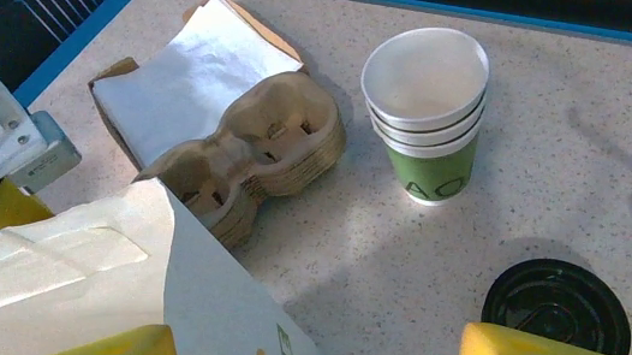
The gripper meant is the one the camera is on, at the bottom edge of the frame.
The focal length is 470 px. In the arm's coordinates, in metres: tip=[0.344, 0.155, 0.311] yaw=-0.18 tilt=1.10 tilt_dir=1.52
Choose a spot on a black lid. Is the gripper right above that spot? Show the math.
Black lid: at (556, 308)
Spot straight below the gripper: below the image
Gap right in the image ≈ 0.109 m
Gap up in the image ≈ 0.088 m
Image right, in the arm's axes = (cos(yaw), sin(yaw)) = (cos(-0.18), sin(-0.18)) = (0.984, -0.179)
Image up, in the arm's axes = (-sin(yaw), cos(yaw)) = (0.179, 0.984)
Move = gap right · image right + gap up · image up = 0.109 · (0.984, -0.179) + 0.088 · (0.179, 0.984) = (0.123, 0.067) m
Target = tip + move = (0.344, 0.155) + (0.123, 0.067) = (0.467, 0.222) m
Length of the move = √(0.123² + 0.067²) = 0.140 m
Lined up (within 0.02 m)? 0.140 ≥ 0.02, so no
